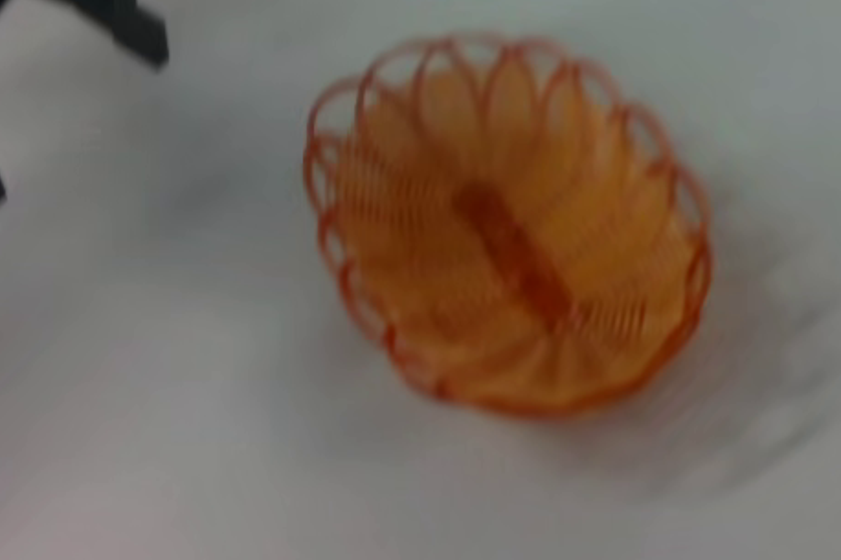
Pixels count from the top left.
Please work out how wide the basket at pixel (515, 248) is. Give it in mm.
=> 138 millimetres
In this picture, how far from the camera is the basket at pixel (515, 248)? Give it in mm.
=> 417 millimetres
